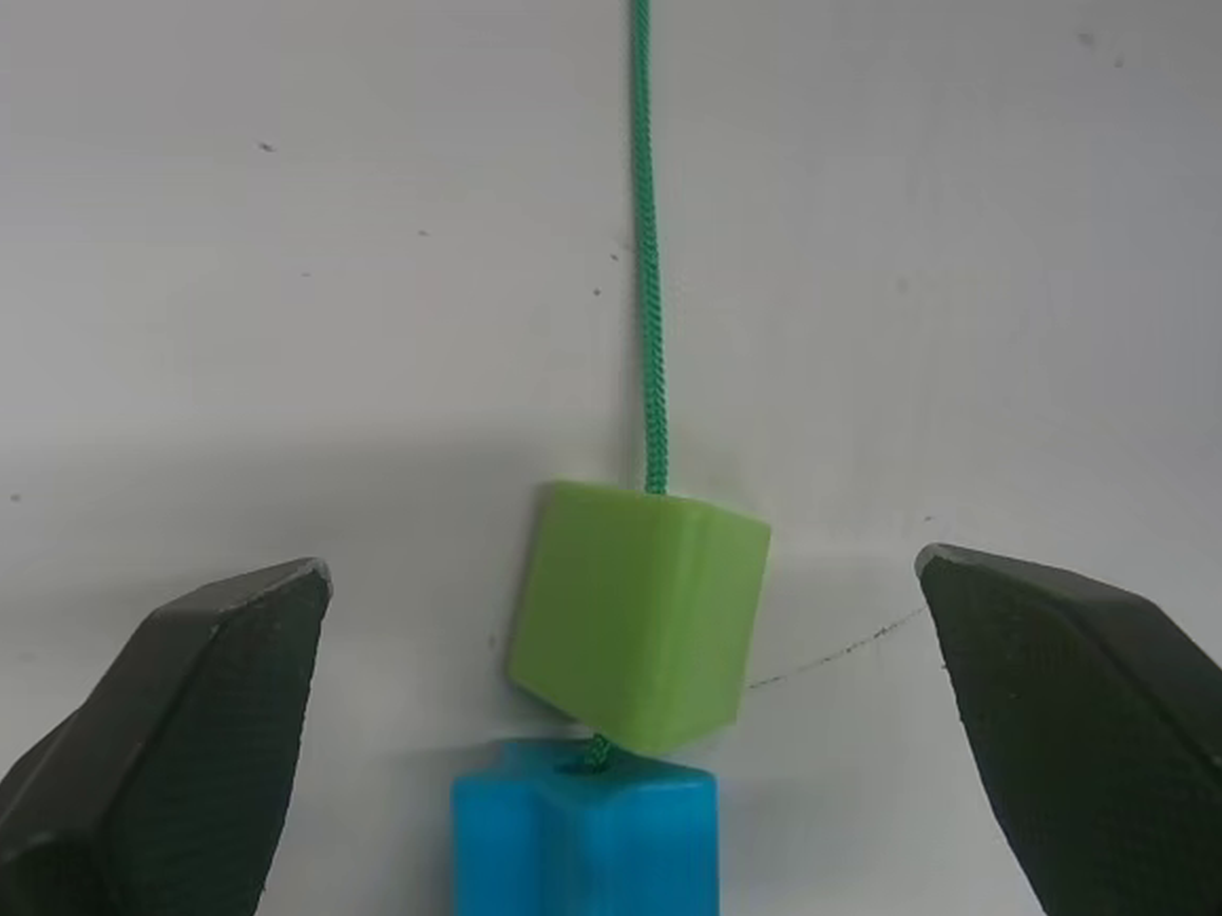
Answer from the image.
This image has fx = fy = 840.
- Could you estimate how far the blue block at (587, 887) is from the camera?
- Around 9.4 centimeters.
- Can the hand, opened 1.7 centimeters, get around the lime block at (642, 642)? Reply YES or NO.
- NO.
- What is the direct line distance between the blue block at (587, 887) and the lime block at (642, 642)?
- roughly 2.8 centimeters
